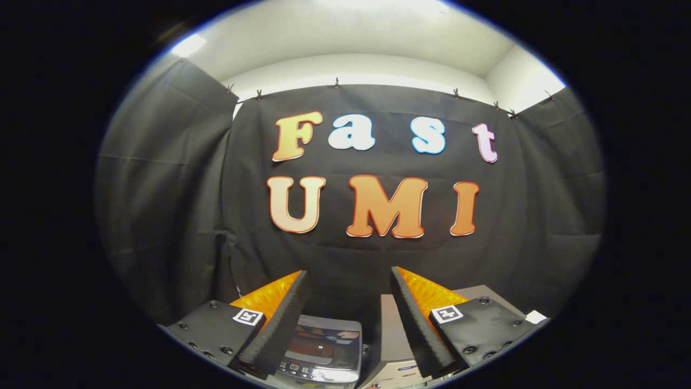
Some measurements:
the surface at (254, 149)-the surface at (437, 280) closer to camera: the surface at (437, 280)
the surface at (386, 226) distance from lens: 81.0 cm
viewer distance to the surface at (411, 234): 79.5 cm
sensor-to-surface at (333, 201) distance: 84.6 cm
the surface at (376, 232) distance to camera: 81.7 cm
